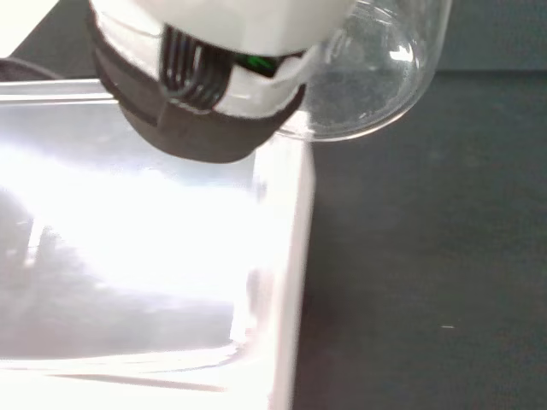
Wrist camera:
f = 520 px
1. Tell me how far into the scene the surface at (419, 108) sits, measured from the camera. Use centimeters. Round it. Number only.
36
